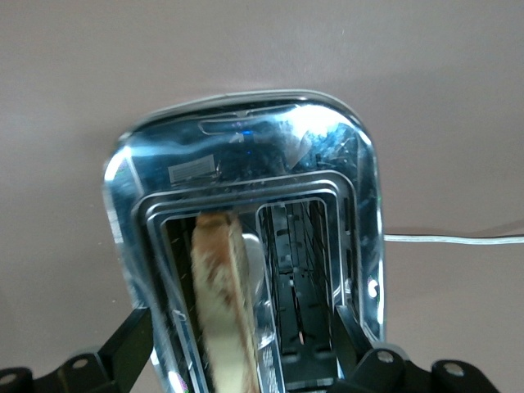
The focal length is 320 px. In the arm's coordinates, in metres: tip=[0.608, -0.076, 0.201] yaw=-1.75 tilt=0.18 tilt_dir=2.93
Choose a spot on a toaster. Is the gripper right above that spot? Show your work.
Toaster: pixel (282, 159)
Spot straight below the gripper: (244, 300)
Error right in the image: about 0.021 m
Error up in the image: about 0.076 m
Image right, in the arm's axes = (cos(yaw), sin(yaw)) = (cos(-1.75), sin(-1.75)) = (-0.178, -0.984)
Image up, in the arm's axes = (-sin(yaw), cos(yaw)) = (0.984, -0.178)
Move = error right * image right + error up * image up = 0.021 * (-0.178, -0.984) + 0.076 * (0.984, -0.178) = (0.071, -0.034) m
Goal = tip + move = (0.608, -0.076) + (0.071, -0.034) = (0.679, -0.110) m
Length of the move = sqrt(0.071^2 + (-0.034)^2) = 0.079 m
Lined up (within 0.02 m)? 0.079 >= 0.02, so no
